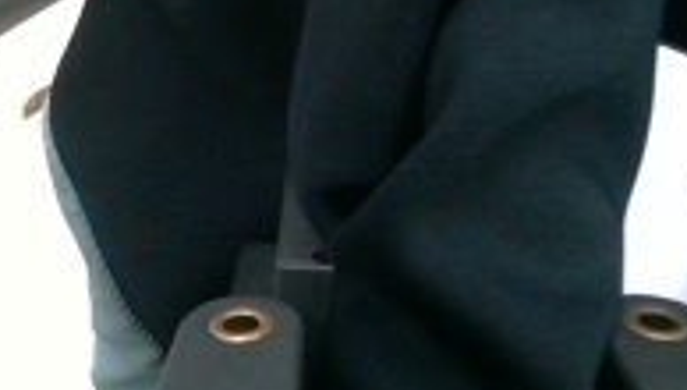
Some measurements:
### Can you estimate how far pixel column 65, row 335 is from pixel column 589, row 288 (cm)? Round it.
30 cm

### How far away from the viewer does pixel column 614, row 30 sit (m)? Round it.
0.07 m

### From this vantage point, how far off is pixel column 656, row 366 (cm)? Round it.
7 cm

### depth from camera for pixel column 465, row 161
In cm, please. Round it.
7 cm

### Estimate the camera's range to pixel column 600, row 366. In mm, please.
75 mm

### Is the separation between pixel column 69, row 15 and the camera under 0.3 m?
no

